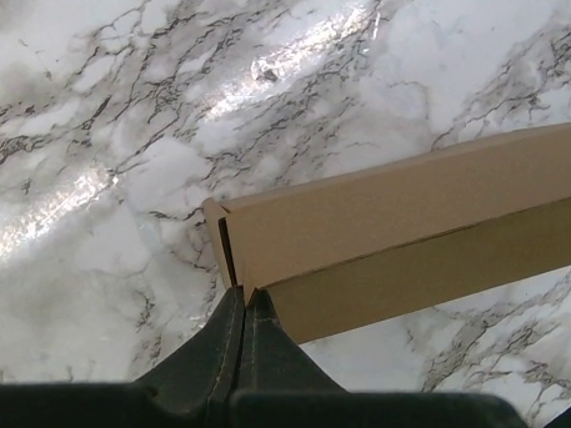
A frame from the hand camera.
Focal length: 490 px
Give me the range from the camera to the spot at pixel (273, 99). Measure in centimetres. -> about 25.8 centimetres
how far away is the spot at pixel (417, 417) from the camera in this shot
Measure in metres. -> about 0.032 metres
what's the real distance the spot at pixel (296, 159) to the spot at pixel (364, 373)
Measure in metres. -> about 0.129 metres
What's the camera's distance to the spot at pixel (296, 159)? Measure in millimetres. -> about 263 millimetres
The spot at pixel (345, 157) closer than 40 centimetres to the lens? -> yep
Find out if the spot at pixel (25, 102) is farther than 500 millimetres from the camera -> nope
